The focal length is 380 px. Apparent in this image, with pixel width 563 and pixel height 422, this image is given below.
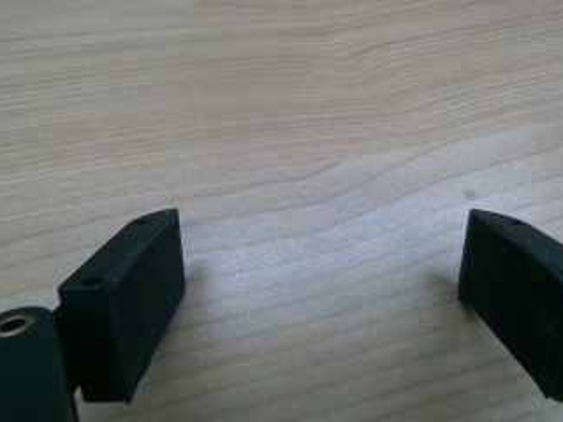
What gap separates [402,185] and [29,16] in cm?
17.1

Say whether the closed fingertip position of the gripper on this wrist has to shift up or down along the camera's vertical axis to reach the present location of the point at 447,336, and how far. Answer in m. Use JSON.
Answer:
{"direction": "down", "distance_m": 0.027}

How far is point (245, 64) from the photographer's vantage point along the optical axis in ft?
0.494

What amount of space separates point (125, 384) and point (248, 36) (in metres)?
0.138

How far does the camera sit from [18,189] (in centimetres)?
12.6

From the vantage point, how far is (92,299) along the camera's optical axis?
0.202ft

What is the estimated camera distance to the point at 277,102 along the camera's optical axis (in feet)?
0.463

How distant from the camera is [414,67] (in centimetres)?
14.9

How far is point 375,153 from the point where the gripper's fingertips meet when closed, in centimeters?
3.8

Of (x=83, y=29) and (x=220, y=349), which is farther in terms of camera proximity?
(x=83, y=29)

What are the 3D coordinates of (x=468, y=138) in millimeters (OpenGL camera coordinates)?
(66, 26, -133)

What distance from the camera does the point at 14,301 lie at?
109 mm

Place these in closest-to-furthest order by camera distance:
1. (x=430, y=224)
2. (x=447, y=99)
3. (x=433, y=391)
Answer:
(x=433, y=391)
(x=430, y=224)
(x=447, y=99)

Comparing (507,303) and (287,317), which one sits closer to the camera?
(507,303)

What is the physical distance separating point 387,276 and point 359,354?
24 millimetres

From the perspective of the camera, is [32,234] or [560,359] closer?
[560,359]

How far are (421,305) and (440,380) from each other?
20mm

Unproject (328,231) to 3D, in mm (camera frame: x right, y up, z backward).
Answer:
(14, -6, -118)

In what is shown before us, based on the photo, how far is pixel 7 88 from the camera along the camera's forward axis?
0.478 feet

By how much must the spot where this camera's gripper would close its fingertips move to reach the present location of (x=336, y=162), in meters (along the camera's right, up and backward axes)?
(0.008, 0.024, -0.015)

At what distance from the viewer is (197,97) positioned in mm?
143

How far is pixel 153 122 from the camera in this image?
0.137 meters

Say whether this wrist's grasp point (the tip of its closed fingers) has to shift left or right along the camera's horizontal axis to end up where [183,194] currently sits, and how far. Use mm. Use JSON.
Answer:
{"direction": "left", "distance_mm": 42}

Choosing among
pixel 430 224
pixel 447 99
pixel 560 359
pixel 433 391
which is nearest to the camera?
pixel 560 359

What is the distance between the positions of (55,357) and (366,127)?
115 mm

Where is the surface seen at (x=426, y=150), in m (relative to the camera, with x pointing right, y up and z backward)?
(0.050, 0.021, -0.131)
